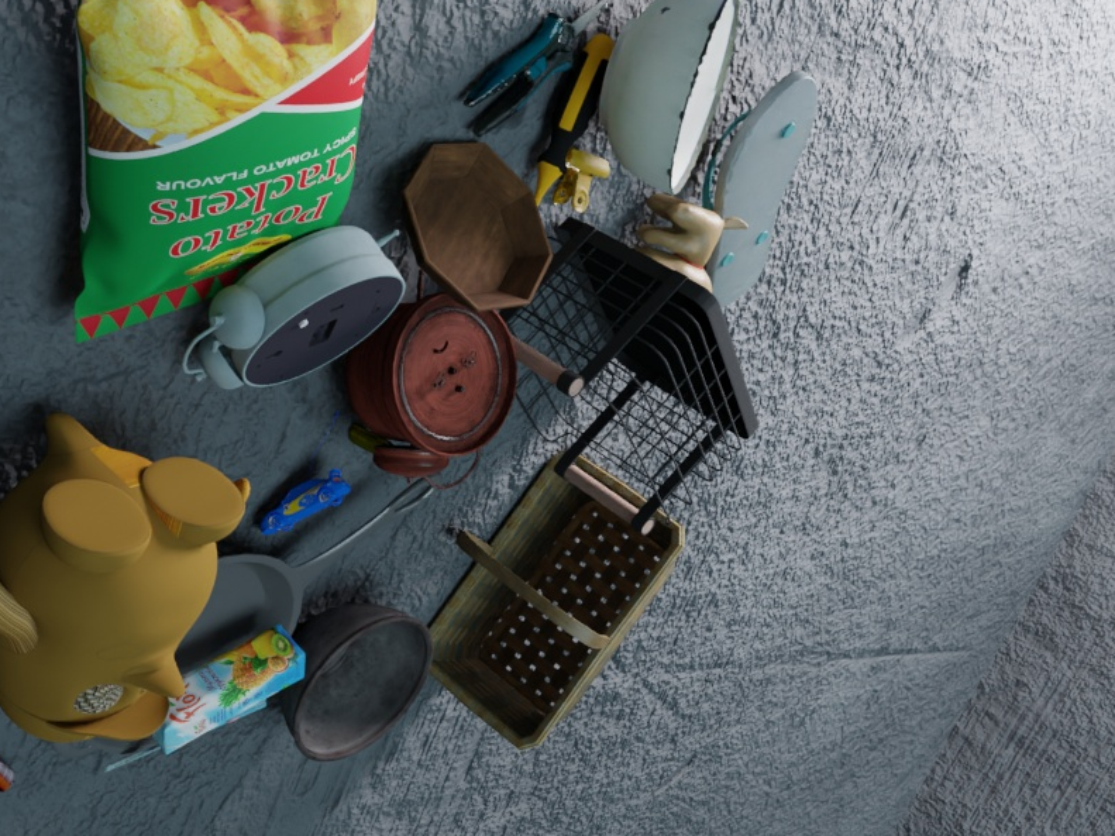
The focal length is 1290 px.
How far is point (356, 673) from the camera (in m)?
1.058
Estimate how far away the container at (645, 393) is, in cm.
106.1
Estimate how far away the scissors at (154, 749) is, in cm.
99.5
